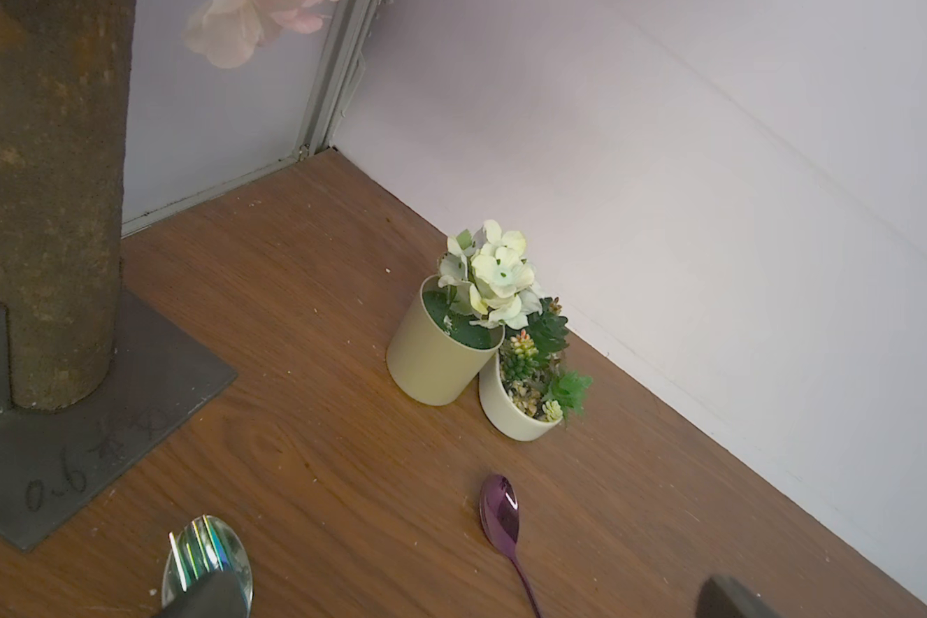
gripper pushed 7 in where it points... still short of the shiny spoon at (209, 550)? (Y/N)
N

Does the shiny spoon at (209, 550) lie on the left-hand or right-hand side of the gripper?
Should be left.

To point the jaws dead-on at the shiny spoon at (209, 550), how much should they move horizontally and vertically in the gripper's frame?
It's 5.4 in left and 5.2 in down.

